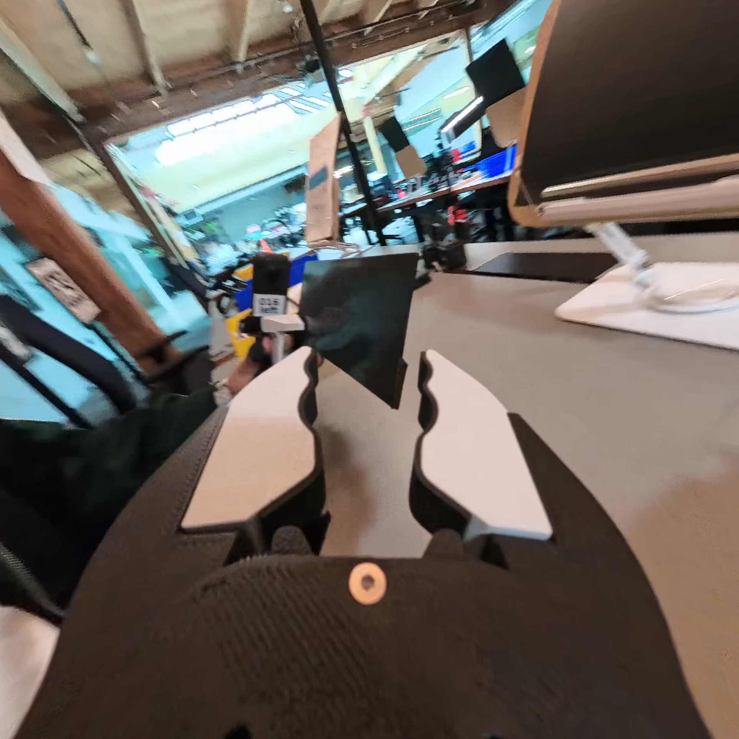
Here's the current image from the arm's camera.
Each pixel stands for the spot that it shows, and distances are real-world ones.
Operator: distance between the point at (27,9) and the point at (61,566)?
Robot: 528 centimeters
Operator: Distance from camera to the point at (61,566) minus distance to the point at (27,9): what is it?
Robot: -261 centimeters
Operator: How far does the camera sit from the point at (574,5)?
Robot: 30 centimeters
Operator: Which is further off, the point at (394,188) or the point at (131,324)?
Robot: the point at (394,188)
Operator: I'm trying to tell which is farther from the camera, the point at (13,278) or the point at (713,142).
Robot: the point at (13,278)
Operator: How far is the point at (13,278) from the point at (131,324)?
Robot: 456 centimeters
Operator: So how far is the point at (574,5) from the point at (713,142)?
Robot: 21 centimeters
